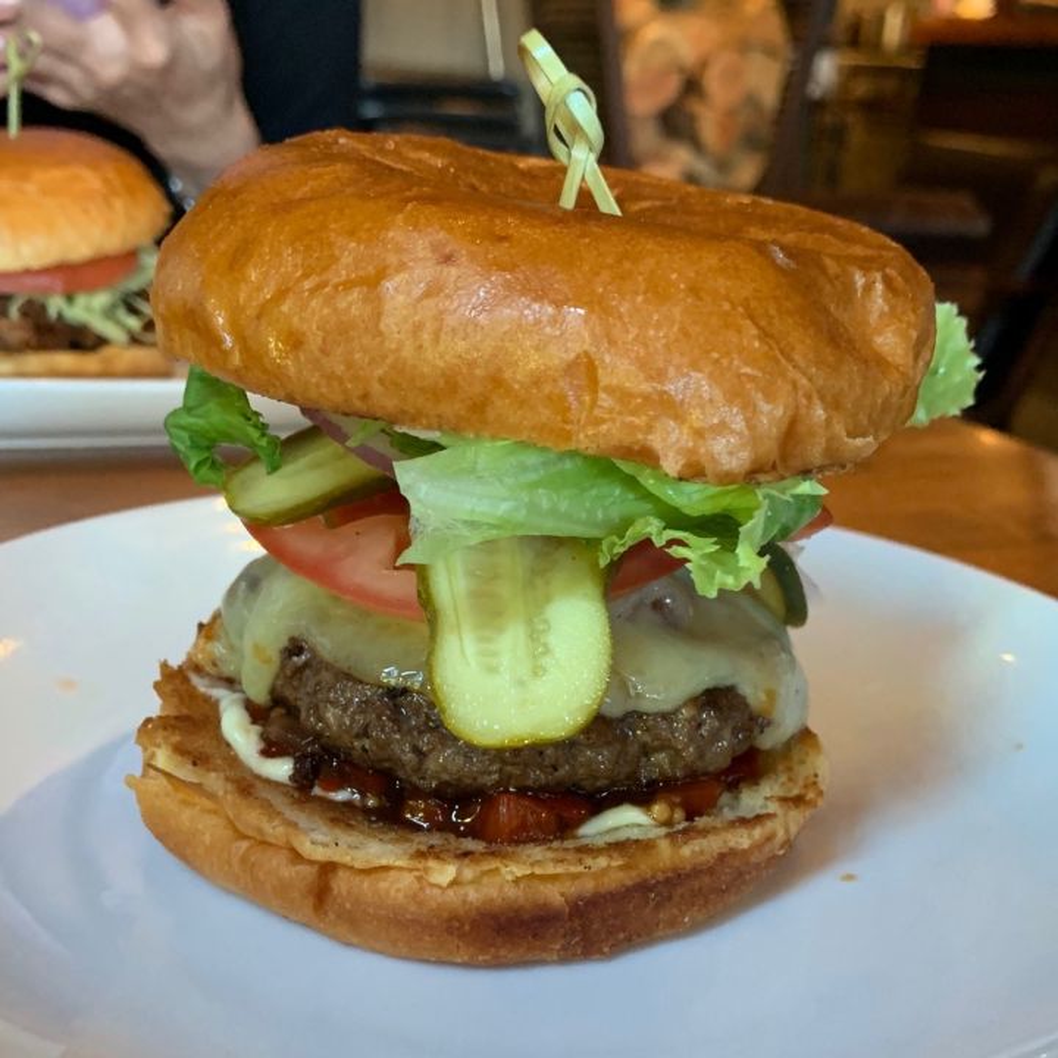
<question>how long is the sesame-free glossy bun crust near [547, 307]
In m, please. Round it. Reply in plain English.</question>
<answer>0.11 m or so.</answer>
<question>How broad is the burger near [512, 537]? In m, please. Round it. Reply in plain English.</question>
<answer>Best guess: 0.12 m.</answer>
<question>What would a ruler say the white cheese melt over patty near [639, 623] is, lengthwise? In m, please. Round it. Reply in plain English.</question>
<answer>Estimated 0.09 m.</answer>
